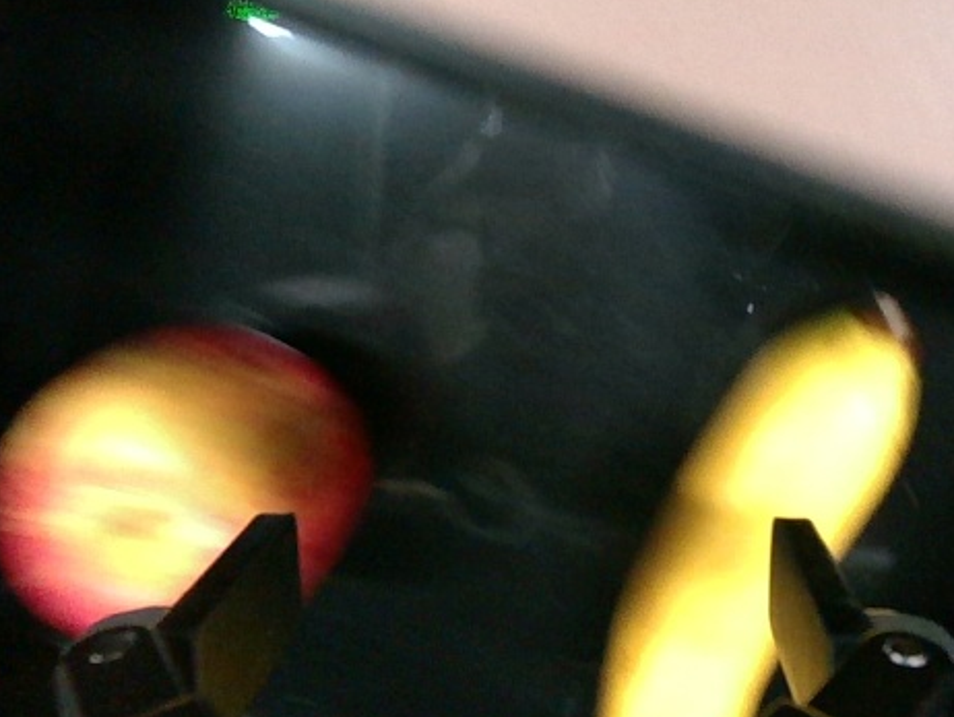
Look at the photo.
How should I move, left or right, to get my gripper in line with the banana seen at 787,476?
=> right
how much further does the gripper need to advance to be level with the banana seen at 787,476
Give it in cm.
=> about 1.9 cm
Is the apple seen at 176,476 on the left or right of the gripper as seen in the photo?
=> left
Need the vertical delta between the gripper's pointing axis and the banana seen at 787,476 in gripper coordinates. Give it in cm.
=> up 1.1 cm
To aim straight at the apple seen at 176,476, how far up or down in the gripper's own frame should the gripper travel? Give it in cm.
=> up 1.3 cm
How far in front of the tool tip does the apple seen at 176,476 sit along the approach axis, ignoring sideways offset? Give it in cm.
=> about 1.3 cm
